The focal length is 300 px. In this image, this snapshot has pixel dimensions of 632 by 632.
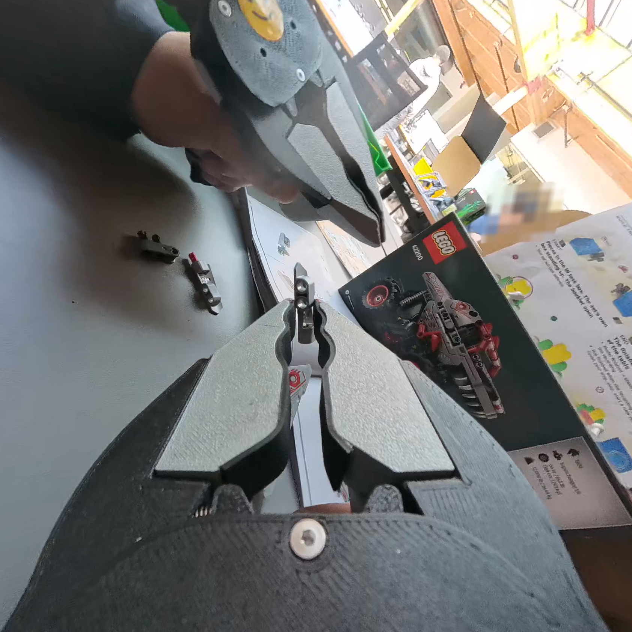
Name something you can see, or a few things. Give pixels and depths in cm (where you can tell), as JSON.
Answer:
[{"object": "red pin", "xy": [193, 257], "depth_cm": 20.6}, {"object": "grey table", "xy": [42, 322], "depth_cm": 12.8}, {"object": "short connector", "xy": [156, 247], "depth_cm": 18.4}, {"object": "open instruction booklet", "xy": [285, 244], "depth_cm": 31.0}, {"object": "light grey panel", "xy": [297, 384]}]

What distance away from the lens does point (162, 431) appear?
0.069m

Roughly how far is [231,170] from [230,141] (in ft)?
0.082

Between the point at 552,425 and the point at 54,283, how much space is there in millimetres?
317

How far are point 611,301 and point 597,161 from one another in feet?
21.794

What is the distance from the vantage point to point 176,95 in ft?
0.584

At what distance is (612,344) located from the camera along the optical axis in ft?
1.127

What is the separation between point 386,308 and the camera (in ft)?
1.022

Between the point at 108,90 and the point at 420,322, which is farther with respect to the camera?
the point at 420,322

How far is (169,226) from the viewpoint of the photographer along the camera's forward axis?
212mm

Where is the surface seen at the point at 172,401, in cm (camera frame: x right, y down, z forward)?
(-3.8, 2.3, 7.8)

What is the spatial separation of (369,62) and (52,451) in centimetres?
190.9

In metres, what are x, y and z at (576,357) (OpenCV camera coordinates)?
(0.289, 0.048, 0.345)

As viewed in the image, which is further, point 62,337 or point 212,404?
point 62,337

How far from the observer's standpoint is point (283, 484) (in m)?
0.175

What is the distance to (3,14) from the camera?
0.528 feet

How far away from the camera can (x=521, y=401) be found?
231mm

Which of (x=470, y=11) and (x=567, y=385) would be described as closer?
(x=567, y=385)
